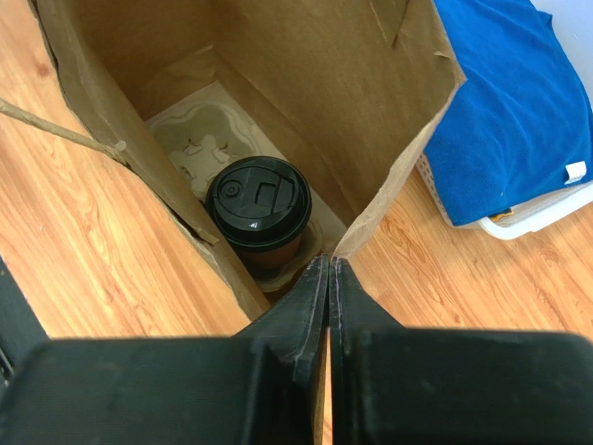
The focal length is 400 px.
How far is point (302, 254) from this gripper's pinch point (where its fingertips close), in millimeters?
276

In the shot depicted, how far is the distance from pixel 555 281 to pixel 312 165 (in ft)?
1.28

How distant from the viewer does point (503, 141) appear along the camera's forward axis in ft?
1.40

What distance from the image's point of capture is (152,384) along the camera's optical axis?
3.3cm

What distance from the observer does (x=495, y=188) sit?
40.5cm

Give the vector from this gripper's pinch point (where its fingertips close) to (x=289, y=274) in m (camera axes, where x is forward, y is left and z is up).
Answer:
(0.266, 0.018, -0.037)

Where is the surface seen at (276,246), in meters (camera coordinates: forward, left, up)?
(0.331, 0.016, -0.020)

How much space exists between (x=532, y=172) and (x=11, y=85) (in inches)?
22.89

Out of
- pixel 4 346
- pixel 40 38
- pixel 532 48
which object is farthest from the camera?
pixel 532 48

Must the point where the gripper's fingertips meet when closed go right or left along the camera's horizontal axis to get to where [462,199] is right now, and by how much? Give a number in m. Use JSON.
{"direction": "right", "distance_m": 0.161}

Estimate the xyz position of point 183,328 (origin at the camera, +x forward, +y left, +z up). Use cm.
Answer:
(40.7, 11.1, -10.6)

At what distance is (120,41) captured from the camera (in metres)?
0.36

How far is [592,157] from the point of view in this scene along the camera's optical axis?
490 millimetres

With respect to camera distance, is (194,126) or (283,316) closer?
(283,316)

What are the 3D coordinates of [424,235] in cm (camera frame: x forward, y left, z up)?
(50.5, -16.7, -1.6)

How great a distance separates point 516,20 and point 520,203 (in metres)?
0.25

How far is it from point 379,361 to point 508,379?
10 mm

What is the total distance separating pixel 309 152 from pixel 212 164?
113 mm

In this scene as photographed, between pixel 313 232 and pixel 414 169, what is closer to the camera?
pixel 313 232

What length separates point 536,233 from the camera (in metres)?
0.55

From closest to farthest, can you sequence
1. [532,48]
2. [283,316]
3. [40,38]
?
[283,316] → [40,38] → [532,48]

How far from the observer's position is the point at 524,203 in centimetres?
48.9

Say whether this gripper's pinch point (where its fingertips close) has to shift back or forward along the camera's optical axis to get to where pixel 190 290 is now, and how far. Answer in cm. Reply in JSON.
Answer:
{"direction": "forward", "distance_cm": 27.0}

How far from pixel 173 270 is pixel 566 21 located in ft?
1.95

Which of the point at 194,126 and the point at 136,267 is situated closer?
the point at 136,267

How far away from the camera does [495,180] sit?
407 mm

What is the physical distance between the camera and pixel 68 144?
434 mm
